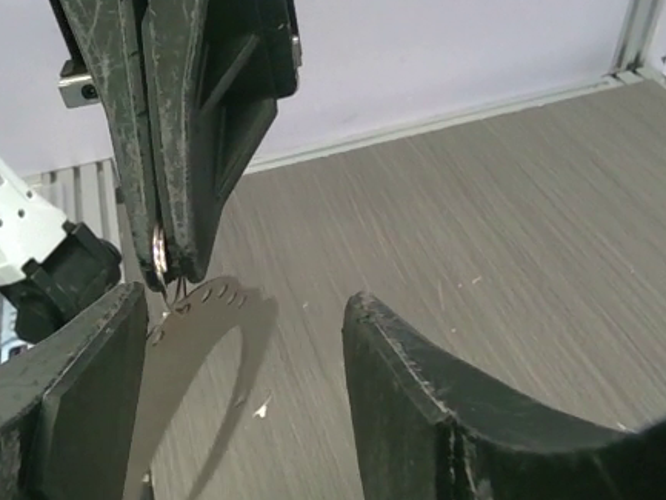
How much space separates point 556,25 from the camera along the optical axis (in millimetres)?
910

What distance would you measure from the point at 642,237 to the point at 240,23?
2.012 feet

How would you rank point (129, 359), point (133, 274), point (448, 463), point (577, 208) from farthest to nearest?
point (577, 208)
point (133, 274)
point (129, 359)
point (448, 463)

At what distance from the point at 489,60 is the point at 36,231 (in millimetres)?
659

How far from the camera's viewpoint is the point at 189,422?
0.561 metres

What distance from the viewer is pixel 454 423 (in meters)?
0.077

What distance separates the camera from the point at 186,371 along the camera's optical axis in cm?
59.7

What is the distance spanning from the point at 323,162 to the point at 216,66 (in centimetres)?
62.8

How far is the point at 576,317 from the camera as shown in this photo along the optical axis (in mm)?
632

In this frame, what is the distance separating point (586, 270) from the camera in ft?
2.206

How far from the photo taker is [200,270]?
15.1 centimetres

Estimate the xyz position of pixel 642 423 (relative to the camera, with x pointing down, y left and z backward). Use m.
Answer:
(0.135, -0.239, -0.554)

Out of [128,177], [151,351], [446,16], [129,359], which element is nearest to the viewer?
[129,359]

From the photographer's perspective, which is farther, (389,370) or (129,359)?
(129,359)

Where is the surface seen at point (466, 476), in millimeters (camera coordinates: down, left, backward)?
(21, -12, -66)

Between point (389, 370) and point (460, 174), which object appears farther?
point (460, 174)

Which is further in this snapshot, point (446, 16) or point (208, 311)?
point (446, 16)

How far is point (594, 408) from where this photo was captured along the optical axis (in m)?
0.565

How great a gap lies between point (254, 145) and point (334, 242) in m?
0.511

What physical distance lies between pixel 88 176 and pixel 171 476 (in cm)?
42.9

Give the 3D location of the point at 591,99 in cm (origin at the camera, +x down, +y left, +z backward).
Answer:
(-19.2, -32.5, -87.9)

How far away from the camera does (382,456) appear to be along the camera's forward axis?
0.105m

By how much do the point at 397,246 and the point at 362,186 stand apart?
0.105 m
